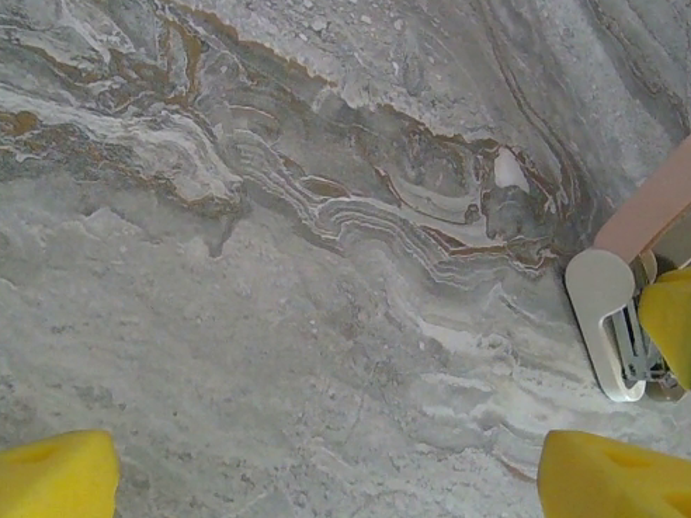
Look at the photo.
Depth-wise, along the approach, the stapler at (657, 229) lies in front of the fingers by 0.111 metres.
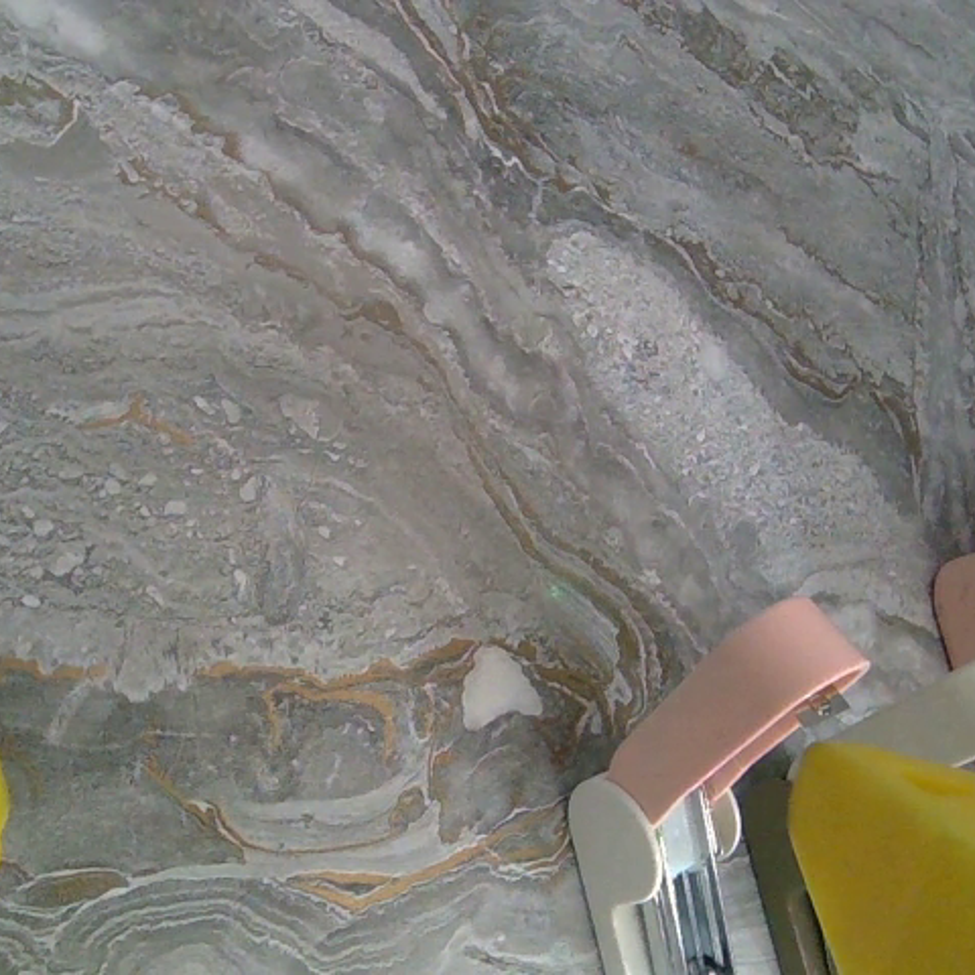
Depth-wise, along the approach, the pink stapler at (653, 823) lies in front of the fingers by 0.048 metres.
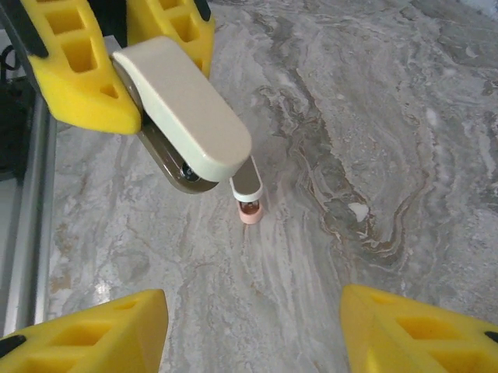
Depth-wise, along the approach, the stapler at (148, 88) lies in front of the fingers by 0.041 metres.
